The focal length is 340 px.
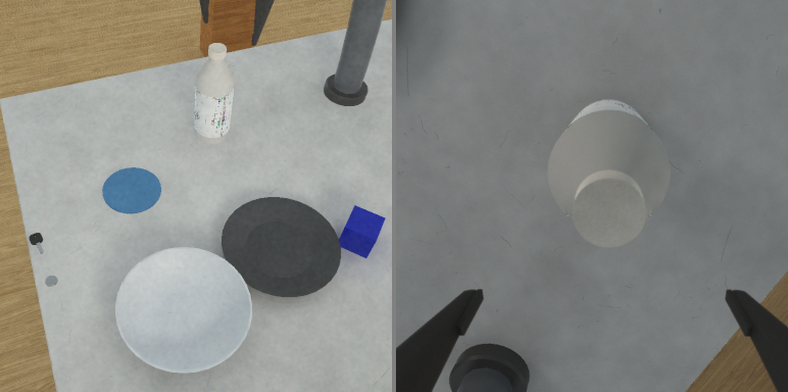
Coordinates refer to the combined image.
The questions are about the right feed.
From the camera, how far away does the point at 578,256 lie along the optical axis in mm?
357

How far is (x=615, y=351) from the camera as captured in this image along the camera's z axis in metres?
0.396

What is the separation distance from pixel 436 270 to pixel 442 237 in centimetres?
4.1

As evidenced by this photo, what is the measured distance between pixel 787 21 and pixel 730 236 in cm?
19.7

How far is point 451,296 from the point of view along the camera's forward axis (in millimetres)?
380

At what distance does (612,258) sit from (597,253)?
1.6cm

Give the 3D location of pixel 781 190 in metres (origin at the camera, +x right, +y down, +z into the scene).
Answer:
(0.183, -0.006, 0.324)

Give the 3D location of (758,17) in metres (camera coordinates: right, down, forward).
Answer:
(0.137, -0.147, 0.277)

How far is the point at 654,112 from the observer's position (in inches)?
12.05

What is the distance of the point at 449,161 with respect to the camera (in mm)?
330

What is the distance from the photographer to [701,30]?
0.283 meters

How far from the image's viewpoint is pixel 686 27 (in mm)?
282

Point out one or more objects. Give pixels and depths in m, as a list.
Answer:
- bottle [609,192]: 0.134 m

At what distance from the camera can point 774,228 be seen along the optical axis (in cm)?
33.7

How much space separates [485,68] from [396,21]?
3.17 inches
